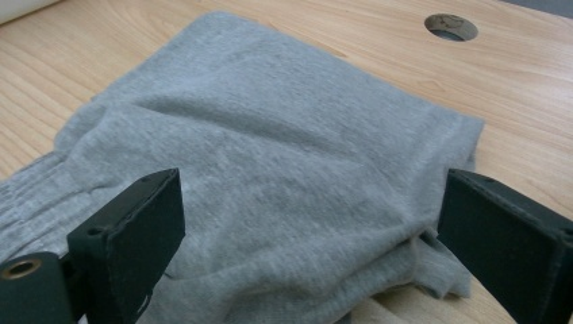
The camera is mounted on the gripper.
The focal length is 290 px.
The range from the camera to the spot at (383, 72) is 24.2 cm.
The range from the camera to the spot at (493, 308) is 13.9 cm.
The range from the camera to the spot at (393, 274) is 10.4 cm.
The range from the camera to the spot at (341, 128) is 14.8 cm.
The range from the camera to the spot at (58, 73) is 23.7 cm.
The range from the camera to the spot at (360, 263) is 10.0 cm.
